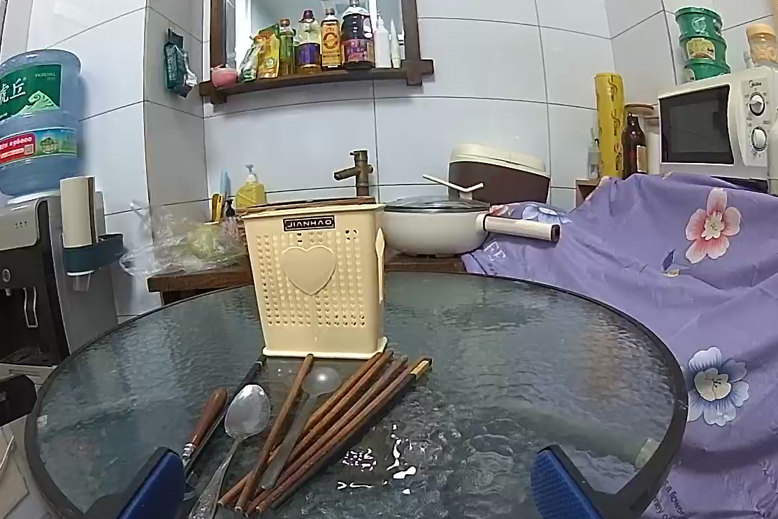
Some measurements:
**I need the width of the cream perforated utensil holder.
A. 3.4in
B. 5.3in
C. 8.2in**
B

**Depth check: which is nearer the camera, the microwave or the wooden chopstick at (268,442)?
A. the microwave
B. the wooden chopstick**
B

